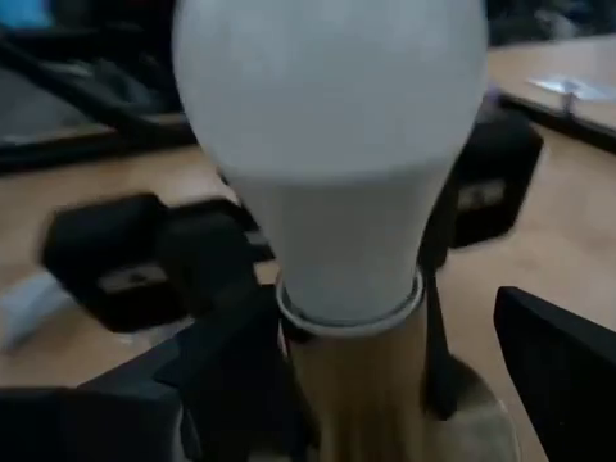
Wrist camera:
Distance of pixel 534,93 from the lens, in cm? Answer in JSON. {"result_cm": 67.5}
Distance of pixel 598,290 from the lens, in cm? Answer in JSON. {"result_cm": 25.3}
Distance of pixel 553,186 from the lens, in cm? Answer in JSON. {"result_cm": 38.3}
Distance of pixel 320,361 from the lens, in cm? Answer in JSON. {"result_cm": 10.0}
